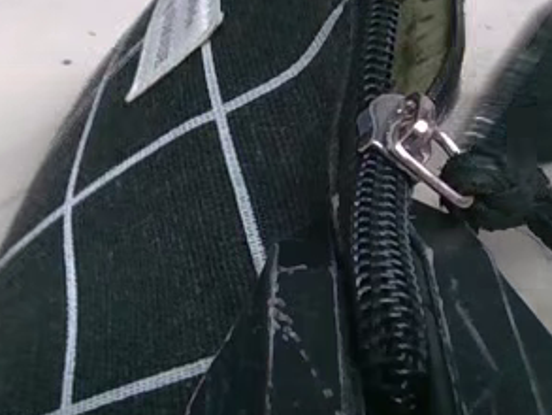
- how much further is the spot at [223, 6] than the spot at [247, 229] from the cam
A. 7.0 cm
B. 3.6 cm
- B
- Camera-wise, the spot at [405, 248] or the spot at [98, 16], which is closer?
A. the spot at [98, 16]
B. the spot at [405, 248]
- B
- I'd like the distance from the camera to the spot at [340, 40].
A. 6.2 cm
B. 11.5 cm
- B
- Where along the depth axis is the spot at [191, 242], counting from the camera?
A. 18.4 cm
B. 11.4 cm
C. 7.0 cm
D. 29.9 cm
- B
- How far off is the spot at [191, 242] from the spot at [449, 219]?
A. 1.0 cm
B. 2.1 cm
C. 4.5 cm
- C
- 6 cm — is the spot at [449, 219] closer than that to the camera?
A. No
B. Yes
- A
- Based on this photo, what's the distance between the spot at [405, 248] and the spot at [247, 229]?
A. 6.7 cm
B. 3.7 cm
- B
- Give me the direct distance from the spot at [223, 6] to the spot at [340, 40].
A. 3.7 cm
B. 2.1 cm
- A
